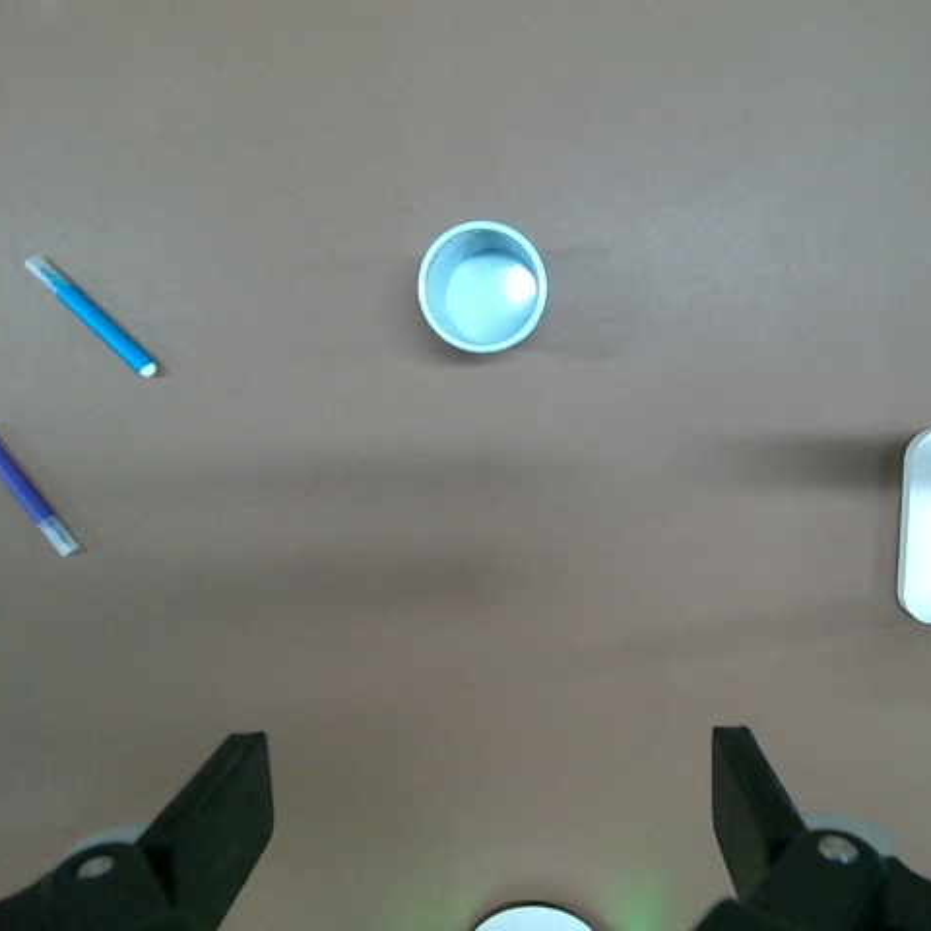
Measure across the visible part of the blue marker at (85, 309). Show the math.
True size ≈ 13.7 cm
Endpoints: (31, 258), (152, 373)
Size in the image = √((152 - 31)² + (373 - 258)²) = 167 px
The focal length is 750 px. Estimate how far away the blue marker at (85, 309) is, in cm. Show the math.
Depth = focal length × true size / size in the image = 750 × 13.7 / 167 = 61.5 cm
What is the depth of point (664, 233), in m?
0.60
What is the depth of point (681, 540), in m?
0.65
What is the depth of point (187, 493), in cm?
65.3
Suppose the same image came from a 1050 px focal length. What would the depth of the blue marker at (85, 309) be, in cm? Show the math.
Depth = focal length × true size / size in the image = 1050 × 13.7 / 167 = 86.1 cm
